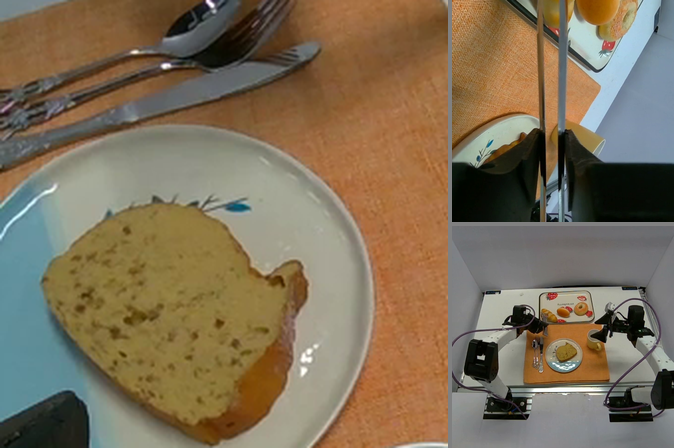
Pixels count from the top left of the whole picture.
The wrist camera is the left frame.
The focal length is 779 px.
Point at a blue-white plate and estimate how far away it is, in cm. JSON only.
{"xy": [3, 336], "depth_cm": 37.5}
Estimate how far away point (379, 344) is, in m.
0.366
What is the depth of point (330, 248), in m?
0.384
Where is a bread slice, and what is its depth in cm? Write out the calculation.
Location: (171, 311)
Endpoints: (66, 252), (287, 372)
Span in pixels = sqrt((287 - 66)^2 + (372 - 252)^2) = 251 px
Physical span: about 11.9 cm
Depth = focal length * physical span / span in pixels = 779 * 11.9 / 251 = 36.9 cm
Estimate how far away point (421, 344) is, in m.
0.365
